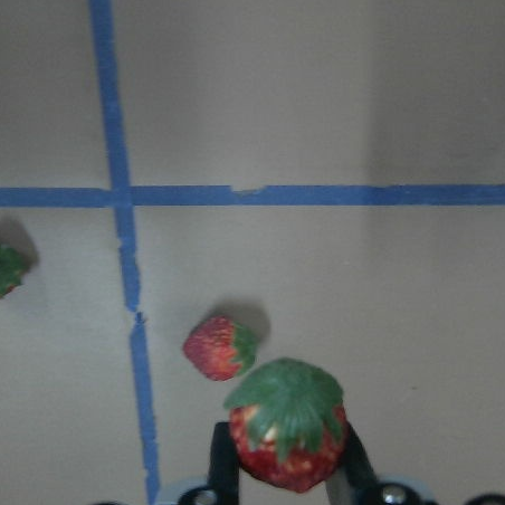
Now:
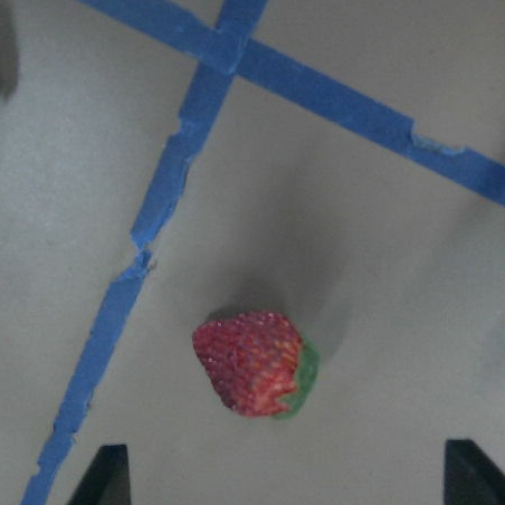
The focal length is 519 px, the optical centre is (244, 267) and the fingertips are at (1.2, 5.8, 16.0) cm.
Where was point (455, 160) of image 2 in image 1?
[263, 194]
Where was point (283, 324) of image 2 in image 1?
[220, 321]
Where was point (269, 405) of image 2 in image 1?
[227, 367]
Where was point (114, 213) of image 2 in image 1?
[113, 299]
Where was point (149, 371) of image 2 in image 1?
[174, 381]
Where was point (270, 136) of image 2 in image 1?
[166, 226]
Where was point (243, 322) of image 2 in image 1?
[200, 328]
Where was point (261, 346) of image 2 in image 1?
[208, 337]
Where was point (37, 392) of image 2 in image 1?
[123, 420]
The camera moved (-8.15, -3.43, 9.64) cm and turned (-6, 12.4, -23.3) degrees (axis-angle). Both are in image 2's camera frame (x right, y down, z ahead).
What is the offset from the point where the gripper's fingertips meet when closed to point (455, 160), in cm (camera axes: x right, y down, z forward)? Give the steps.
In image 1: (263, 194)
Lens distortion: small
Corrected for the turn = (263, 194) rotated by (6, -12.4, 23.3) degrees = (192, 129)
Disparity in x = 192 − 455 = -263 px
Pixels from centre = 192 − 244 = -52 px
Depth = (focal length × move right − pixels from centre × move ahead) ÷ disparity = (519 × (-8.15) − (-52) × 9.64) ÷ (-263) = (-4229.85 − (-501.28)) ÷ (-263) = -3728.57 ÷ (-263) = 14.2 cm
Right of the camera = (x − centre x) × depth ÷ focal length = (455 − 244) × 14.2 ÷ 519 = 5.8 cm
Down from the camera = (y − centre y) × depth ÷ focal length = (160 − 267) × 14.2 ÷ 519 = -2.9 cm
From the fingertips = (right, down, depth) − fingertips = (5.8, -2.9, 14.2) − (1.2, 5.8, 16.0) = (4.6, -8.7, -1.8) cm
Between the fingers? no
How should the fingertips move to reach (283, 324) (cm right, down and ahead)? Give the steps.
In image 1: (220, 321)
Lens distortion: small
Corrected for the turn = (220, 321) rotated by (6, -12.4, 23.3) degrees = (99, 231)
Disparity in x = 99 − 283 = -184 px
Pixels from centre = 99 − 244 = -145 px
Depth = (focal length × move right − pixels from centre × move ahead) ÷ disparity = (519 × (-8.15) − (-145) × 9.64) ÷ (-184) = (-4229.85 − (-1397.8)) ÷ (-184) = -2832.05 ÷ (-184) = 15.4 cm
Right of the camera = (x − centre x) × depth ÷ focal length = (283 − 244) × 15.4 ÷ 519 = 1.2 cm
Down from the camera = (y − centre y) × depth ÷ focal length = (324 − 267) × 15.4 ÷ 519 = 1.7 cm
From the fingertips = (right, down, depth) − fingertips = (1.2, 1.7, 15.4) − (1.2, 5.8, 16.0) = (0.0, -4.1, -0.6) cm
Between the fingers? no
